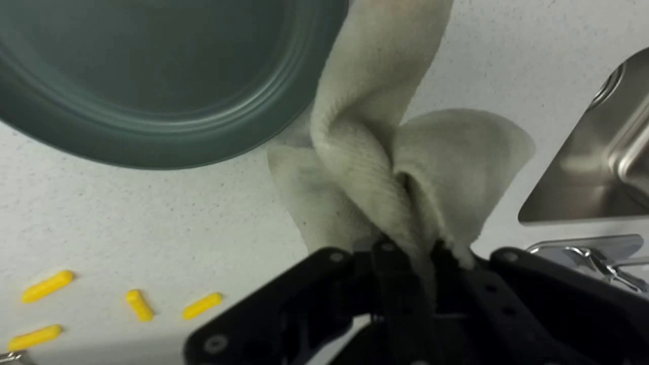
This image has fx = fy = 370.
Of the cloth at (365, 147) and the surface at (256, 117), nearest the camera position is the cloth at (365, 147).
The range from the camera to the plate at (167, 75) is twenty-eight centimetres.
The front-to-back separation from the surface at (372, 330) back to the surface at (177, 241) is thirty centimetres.
